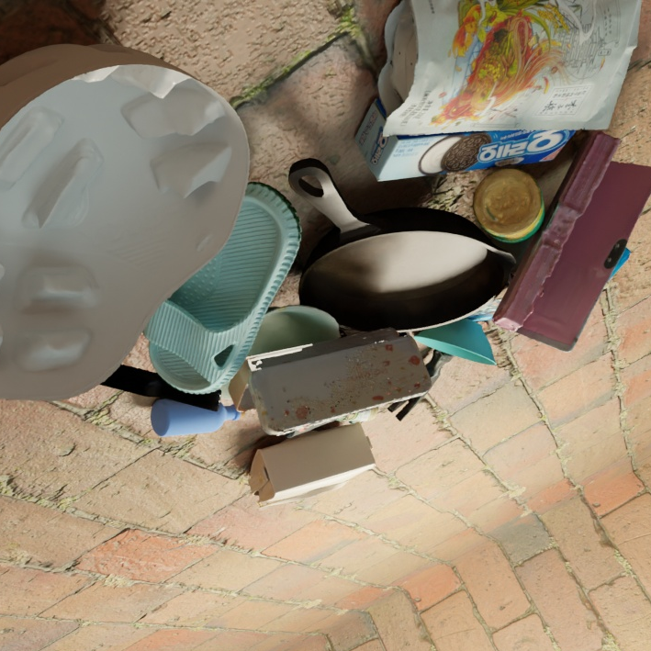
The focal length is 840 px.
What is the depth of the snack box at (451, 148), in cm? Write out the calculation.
Opposite edges: (358, 126), (554, 158)
Physical size ≈ 19.4 cm
Size in the image = sqrt((554 - 358)^2 + (158 - 126)^2) = 199 px
Depth = focal length * physical size / size in the image = 840 * 19.4 / 199 = 81.9 cm
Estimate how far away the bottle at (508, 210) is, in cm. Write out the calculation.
Opposite edges: (508, 168), (508, 243)
Physical size ≈ 8.2 cm
Size in the image = 243 - 168 = 75 px
Depth = focal length * physical size / size in the image = 840 * 8.2 / 75 = 91.8 cm
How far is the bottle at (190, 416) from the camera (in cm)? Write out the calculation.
Opposite edges: (151, 409), (240, 417)
Physical size ≈ 11.7 cm
Size in the image = sqrt((240 - 151)^2 + (417 - 409)^2) = 89 px
Depth = focal length * physical size / size in the image = 840 * 11.7 / 89 = 110.4 cm
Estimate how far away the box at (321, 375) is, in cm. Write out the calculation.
Opposite edges: (235, 405), (424, 362)
Physical size ≈ 22.5 cm
Size in the image = sqrt((424 - 235)^2 + (405 - 362)^2) = 194 px
Depth = focal length * physical size / size in the image = 840 * 22.5 / 194 = 97.4 cm
